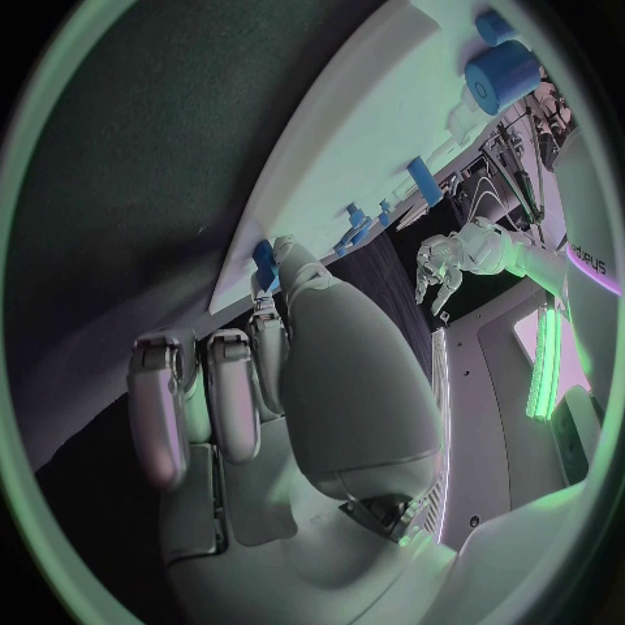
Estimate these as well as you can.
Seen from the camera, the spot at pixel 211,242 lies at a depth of 91 mm.
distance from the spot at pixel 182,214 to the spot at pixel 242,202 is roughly 32 mm
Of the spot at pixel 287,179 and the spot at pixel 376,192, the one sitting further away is the spot at pixel 376,192.
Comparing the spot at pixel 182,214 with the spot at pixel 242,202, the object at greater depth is the spot at pixel 242,202.
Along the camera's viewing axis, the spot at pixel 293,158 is 64 mm out.
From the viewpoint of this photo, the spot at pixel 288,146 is 61 mm away.
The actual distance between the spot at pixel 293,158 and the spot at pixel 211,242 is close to 61 mm.
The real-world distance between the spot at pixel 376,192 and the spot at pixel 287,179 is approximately 126 mm.
